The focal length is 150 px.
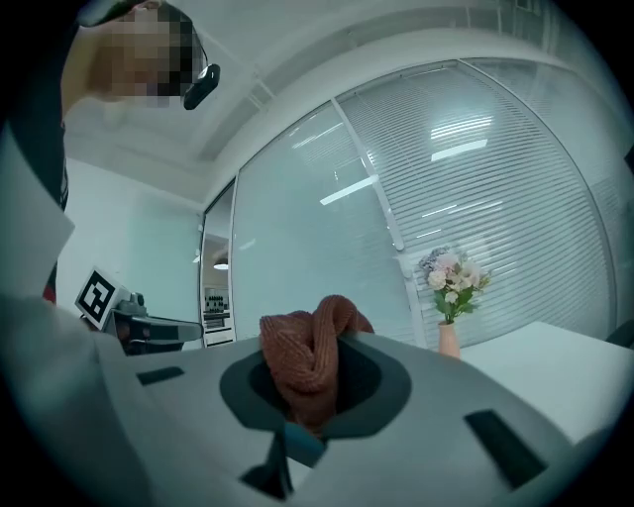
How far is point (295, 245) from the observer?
0.76 meters

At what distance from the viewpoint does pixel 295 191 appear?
0.83 metres

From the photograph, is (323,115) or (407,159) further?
(323,115)

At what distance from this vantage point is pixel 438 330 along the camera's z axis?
37.0cm

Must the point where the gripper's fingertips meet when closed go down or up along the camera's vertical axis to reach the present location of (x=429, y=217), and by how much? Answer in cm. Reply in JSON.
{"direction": "up", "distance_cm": 17.3}

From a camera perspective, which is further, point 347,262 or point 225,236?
point 225,236

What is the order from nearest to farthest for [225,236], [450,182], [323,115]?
1. [450,182]
2. [323,115]
3. [225,236]

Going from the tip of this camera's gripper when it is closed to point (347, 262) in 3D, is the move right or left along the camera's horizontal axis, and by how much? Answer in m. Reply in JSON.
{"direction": "right", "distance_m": 0.124}

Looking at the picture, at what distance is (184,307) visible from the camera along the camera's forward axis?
128.3 centimetres

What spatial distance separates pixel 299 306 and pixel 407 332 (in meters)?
0.47

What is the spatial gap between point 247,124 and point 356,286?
8.407 ft

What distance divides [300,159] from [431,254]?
897mm

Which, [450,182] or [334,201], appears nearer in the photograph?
[450,182]

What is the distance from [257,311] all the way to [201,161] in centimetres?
268.9

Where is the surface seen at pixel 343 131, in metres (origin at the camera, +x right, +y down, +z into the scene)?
(0.144, -0.700, 0.722)

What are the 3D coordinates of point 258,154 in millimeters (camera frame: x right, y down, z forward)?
(-570, -913, 1207)

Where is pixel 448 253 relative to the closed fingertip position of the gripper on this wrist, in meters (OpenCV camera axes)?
(0.323, -0.047, 0.188)

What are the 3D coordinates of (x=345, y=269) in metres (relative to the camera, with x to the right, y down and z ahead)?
(0.109, 0.075, 0.596)

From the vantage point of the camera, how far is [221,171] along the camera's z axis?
1.71m

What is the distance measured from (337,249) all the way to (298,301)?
312 mm

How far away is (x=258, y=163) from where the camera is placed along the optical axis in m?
1.16

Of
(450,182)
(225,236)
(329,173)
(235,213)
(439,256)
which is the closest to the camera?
(439,256)

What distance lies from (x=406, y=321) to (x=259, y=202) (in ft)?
3.64

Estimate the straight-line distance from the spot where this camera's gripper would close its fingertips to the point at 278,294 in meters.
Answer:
0.71

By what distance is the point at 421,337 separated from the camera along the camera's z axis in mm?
389

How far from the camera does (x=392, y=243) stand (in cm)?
50.8

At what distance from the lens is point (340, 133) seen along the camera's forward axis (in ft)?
2.40
